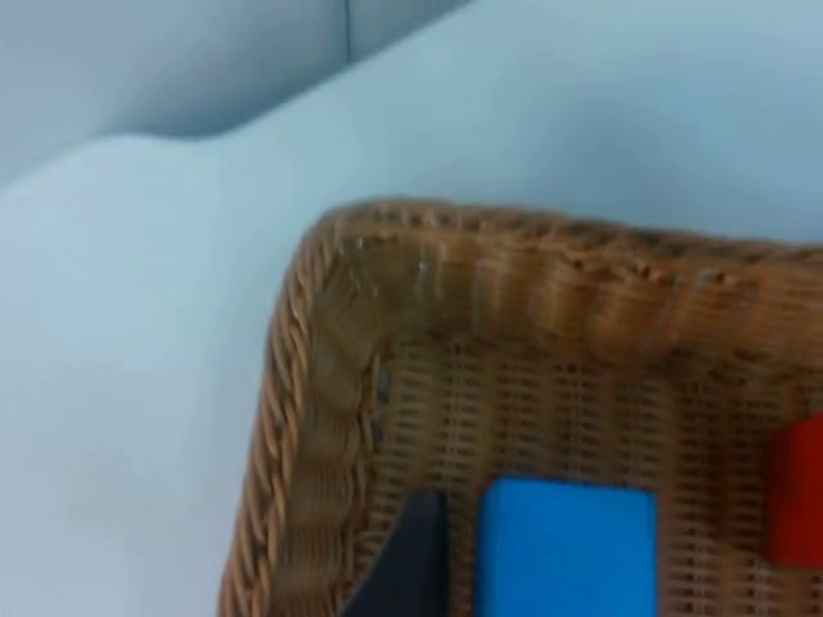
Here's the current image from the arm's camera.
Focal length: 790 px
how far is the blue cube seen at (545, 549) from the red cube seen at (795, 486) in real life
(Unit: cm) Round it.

~10 cm

